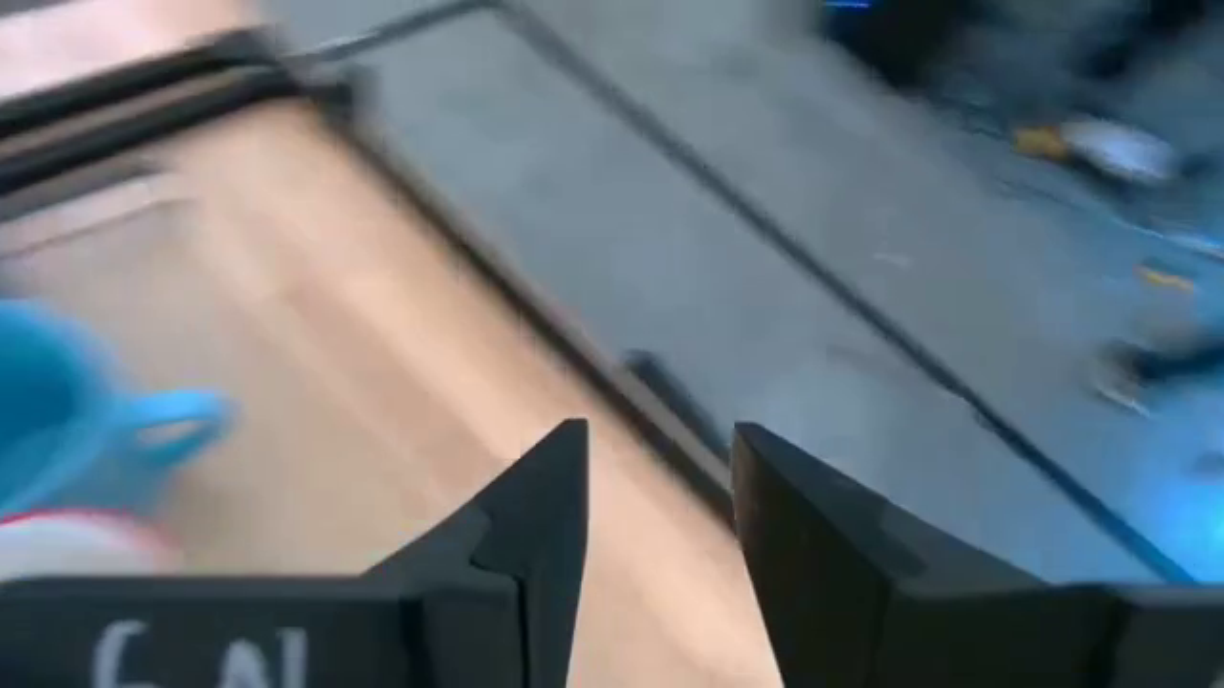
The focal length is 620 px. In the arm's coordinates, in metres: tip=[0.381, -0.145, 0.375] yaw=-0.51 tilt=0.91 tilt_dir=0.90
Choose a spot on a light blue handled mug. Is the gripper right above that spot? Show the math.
Light blue handled mug: pixel (100, 440)
Going straight down, the gripper lands at: (515, 644)
Error right in the image: about -0.168 m
Error up in the image: about 0.041 m
Image right, in the arm's axes = (cos(yaw), sin(yaw)) = (cos(-0.51), sin(-0.51)) = (0.873, -0.488)
Image up, in the arm's axes = (-sin(yaw), cos(yaw)) = (0.488, 0.873)
Move = error right * image right + error up * image up = -0.168 * (0.873, -0.488) + 0.041 * (0.488, 0.873) = (-0.127, 0.118) m
New position = tip + move = (0.381, -0.145) + (-0.127, 0.118) = (0.254, -0.027) m
Length of the move = sqrt((-0.127)^2 + 0.118^2) = 0.173 m
Lined up (within 0.02 m)? 0.173 >= 0.02, so no
